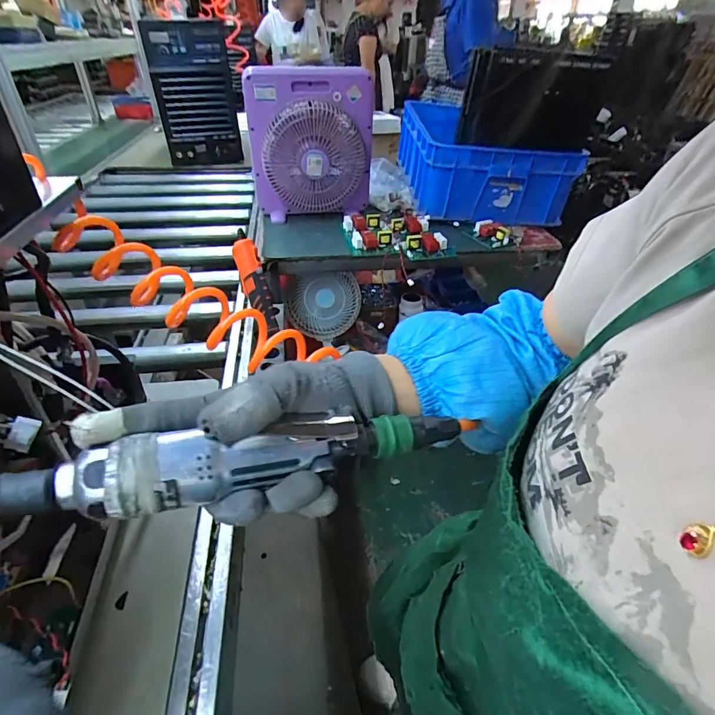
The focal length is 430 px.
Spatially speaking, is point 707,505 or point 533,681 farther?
point 533,681

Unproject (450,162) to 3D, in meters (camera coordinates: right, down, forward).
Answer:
(0.229, -0.483, 1.058)

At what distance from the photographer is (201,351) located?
77.5cm

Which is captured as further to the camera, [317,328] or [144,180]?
[144,180]

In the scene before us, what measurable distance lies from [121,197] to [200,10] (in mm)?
1227

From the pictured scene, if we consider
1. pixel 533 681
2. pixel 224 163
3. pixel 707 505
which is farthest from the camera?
pixel 224 163

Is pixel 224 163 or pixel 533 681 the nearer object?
pixel 533 681

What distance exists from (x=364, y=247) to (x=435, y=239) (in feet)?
0.588

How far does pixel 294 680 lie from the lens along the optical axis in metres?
0.892

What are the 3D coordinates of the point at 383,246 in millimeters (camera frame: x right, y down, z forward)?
(62, -264, 1017)

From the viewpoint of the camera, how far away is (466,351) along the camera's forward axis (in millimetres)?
306

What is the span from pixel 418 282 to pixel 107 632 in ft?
4.372

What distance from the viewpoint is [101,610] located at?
0.428m

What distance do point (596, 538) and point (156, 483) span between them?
0.687 feet

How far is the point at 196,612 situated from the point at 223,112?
1.605 metres

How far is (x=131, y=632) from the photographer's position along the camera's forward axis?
40.9 cm

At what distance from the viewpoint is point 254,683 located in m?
0.863

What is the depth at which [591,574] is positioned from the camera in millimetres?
186

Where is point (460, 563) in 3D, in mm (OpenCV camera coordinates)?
(95, 190, 396)

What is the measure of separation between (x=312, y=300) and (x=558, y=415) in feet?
3.084

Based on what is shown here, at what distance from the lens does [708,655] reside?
14.2 centimetres

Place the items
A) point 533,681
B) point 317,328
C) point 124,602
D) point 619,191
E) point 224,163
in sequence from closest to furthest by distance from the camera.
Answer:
point 533,681
point 124,602
point 317,328
point 224,163
point 619,191

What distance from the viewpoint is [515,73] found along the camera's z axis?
1.001 m
